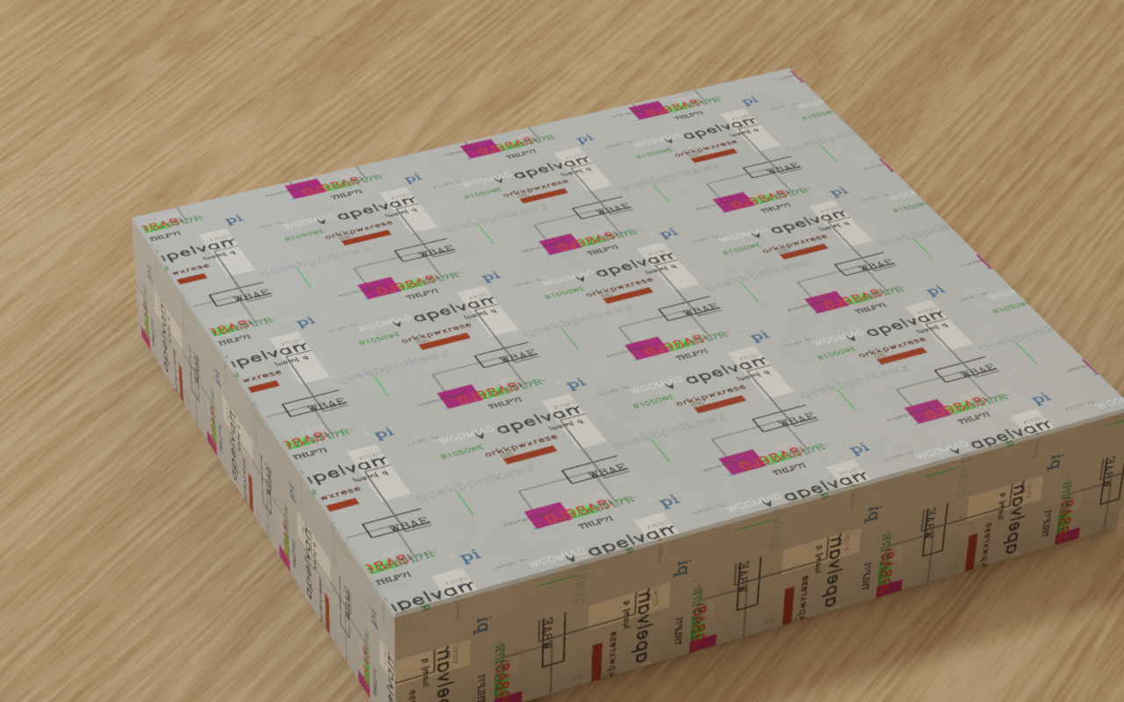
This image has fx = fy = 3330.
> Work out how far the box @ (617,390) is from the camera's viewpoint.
91.2 centimetres
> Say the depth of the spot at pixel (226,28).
115.2 centimetres
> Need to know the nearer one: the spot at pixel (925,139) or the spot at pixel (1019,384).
the spot at pixel (1019,384)
